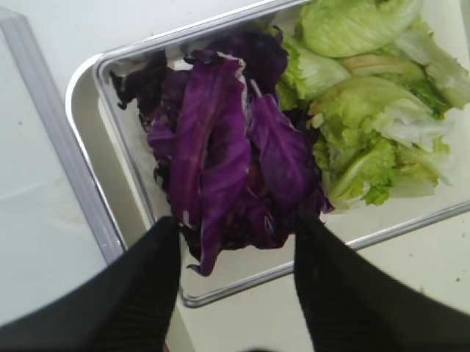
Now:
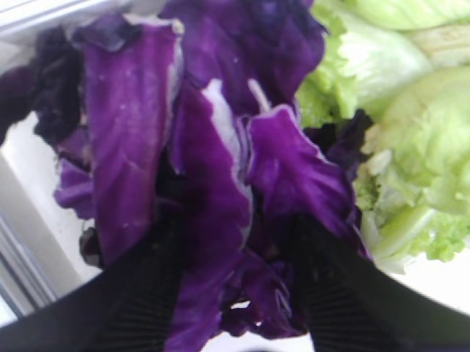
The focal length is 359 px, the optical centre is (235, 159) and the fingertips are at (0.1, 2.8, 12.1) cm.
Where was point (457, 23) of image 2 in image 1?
[366, 54]
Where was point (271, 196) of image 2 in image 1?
[264, 152]
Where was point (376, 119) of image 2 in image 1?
[315, 99]
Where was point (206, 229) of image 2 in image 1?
[225, 167]
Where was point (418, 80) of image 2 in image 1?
[342, 82]
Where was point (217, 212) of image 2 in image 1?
[232, 156]
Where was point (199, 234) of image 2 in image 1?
[221, 170]
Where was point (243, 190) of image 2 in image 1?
[247, 142]
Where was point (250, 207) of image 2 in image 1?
[249, 154]
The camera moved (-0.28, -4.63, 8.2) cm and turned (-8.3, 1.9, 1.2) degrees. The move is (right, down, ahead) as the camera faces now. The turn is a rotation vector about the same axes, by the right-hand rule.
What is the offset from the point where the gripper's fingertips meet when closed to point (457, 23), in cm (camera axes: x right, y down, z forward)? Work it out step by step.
Match in image 1: (366, 54)
Lens distortion: small
Corrected for the turn = (366, 54) rotated by (8.3, -1.9, -1.2) degrees = (357, -7)
Parallax in x = 357 − 457 = -100 px
Pixels from centre = 357 − 235 = 122 px
Depth = (focal length × move right − pixels from centre × move ahead) ÷ parallax = (359 × (-0.28) − 122 × 8.2) ÷ (-100) = (-100.52 − 1000.4) ÷ (-100) = -1100.92 ÷ (-100) = 11.0 cm
Right of the camera = (x − centre x) × depth ÷ focal length = (457 − 235) × 11.0 ÷ 359 = 6.8 cm
Down from the camera = (y − centre y) × depth ÷ focal length = (23 − 159) × 11.0 ÷ 359 = -4.2 cm
From the fingertips = (right, down, depth) − fingertips = (6.8, -4.2, 11.0) − (0.1, 2.8, 12.1) = (6.7, -7.0, -1.1) cm
If I closed now, would that point be between the fingertips? no
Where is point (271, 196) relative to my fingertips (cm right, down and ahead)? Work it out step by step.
Match in image 1: (264, 152)
Lens distortion: small
Corrected for the turn = (264, 152) rotated by (8.3, -1.9, -1.2) degrees = (252, 99)
Parallax in y = 99 − 196 = -97 px
Pixels from centre = 99 − 159 = -60 px
Depth = (focal length × move down − pixels from centre × move ahead) ÷ parallax = (359 × (-4.63) − (-60) × 8.2) ÷ (-97) = (-1662.17 − (-492)) ÷ (-97) = -1170.17 ÷ (-97) = 12.1 cm
Right of the camera = (x − centre x) × depth ÷ focal length = (271 − 235) × 12.1 ÷ 359 = 1.2 cm
Down from the camera = (y − centre y) × depth ÷ focal length = (196 − 159) × 12.1 ÷ 359 = 1.2 cm
From the fingertips = (right, down, depth) − fingertips = (1.2, 1.2, 12.1) − (0.1, 2.8, 12.1) = (1.1, -1.6, 0.0) cm
If I closed now, would that point be between the fingertips? maybe
